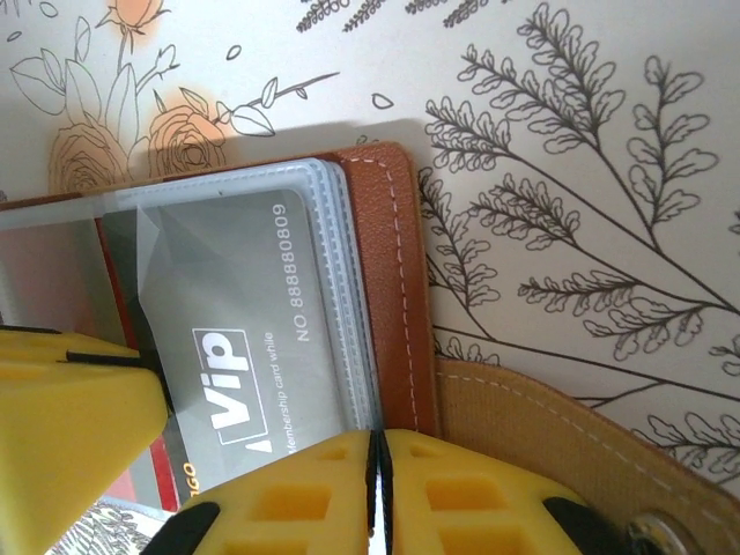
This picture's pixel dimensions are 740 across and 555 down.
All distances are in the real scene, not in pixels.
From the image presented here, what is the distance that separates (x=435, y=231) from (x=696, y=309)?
42 millimetres

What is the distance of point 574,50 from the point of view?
0.214ft

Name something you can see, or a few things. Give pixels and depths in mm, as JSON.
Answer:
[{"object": "flat tan strap", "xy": [544, 428], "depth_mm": 77}, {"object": "card holder", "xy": [399, 289], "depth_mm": 82}, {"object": "glossy grey card", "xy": [249, 347], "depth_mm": 96}]

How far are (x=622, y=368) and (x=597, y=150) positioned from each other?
0.035 m

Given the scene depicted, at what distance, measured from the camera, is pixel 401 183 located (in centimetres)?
7.7

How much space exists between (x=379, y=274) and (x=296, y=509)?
4.1 centimetres

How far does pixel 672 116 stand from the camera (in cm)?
6.2

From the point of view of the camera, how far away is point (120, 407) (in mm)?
97

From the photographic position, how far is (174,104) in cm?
10.4

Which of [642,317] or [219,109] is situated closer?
[642,317]

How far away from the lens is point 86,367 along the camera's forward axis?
0.100m

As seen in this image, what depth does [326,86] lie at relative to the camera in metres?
0.085

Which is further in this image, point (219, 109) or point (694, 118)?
point (219, 109)

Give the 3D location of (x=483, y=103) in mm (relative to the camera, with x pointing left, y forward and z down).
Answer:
(-18, 73, -28)

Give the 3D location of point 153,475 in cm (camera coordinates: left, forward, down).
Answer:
(6.3, 12.8, 5.7)

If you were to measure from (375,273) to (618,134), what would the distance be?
4.4 cm

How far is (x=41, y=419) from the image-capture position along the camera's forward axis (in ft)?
0.269

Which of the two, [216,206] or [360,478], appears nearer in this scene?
[360,478]
